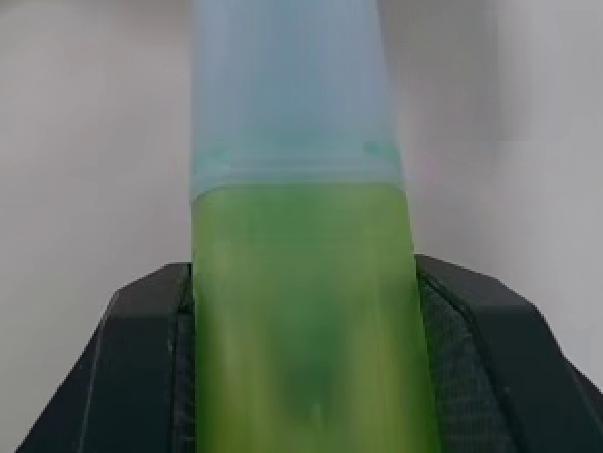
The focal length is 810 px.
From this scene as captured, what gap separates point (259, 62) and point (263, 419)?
4.4 cm

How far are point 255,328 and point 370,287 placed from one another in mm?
13

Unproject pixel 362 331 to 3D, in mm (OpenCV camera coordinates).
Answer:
(6, 11, 84)

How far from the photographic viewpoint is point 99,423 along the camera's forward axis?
64 millimetres

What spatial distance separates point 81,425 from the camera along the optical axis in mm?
64

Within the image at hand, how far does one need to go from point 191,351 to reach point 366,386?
0.69 inches

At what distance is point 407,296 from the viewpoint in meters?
0.09

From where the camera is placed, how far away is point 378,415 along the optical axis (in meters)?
0.08

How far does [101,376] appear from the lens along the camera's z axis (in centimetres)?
6.8

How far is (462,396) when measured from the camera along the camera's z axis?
75 mm

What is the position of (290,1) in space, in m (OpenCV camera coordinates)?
(-0.002, -0.029, 0.106)

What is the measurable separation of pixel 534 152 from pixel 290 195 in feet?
0.50

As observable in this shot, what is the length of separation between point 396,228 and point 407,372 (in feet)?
0.06

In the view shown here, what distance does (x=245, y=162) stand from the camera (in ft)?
0.30

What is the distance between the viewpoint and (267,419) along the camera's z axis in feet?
0.26

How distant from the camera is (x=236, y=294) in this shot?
0.279 feet

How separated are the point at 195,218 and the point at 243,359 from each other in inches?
0.73

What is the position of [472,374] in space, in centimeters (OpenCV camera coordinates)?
(1.5, 1.3, 7.3)
